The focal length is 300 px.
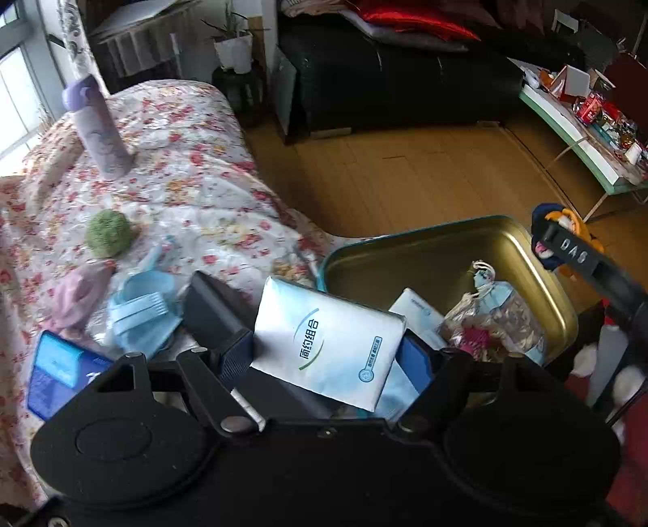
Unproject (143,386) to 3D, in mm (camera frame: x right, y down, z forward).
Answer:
(-53, 35, 70)

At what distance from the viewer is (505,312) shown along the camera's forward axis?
274 millimetres

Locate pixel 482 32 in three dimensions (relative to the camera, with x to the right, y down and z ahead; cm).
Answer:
(96.3, -143.8, 126.7)

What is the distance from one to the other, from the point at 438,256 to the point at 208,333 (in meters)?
0.270

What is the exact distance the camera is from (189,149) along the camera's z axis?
42.3cm

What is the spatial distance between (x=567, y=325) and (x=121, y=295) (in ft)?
1.663

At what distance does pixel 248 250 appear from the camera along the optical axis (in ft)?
1.070

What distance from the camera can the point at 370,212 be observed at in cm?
86.7

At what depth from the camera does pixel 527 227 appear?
0.865 m

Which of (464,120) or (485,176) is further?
(464,120)

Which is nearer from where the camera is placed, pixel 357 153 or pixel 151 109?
pixel 151 109

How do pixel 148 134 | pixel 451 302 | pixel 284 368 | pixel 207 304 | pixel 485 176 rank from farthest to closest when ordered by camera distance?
pixel 485 176 → pixel 148 134 → pixel 451 302 → pixel 207 304 → pixel 284 368

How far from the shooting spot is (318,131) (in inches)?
39.31

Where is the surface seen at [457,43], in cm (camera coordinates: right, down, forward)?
(45.3, -76.3, 76.7)

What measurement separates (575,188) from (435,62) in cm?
84.1

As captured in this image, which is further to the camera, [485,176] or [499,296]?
[485,176]

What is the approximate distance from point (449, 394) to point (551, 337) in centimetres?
34.0

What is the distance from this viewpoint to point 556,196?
959mm

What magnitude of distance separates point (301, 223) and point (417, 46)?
0.793m

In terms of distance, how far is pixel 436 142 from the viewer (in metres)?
1.062

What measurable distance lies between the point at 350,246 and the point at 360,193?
628 mm

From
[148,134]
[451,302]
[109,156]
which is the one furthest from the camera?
[148,134]

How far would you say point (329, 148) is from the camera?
39.81 inches
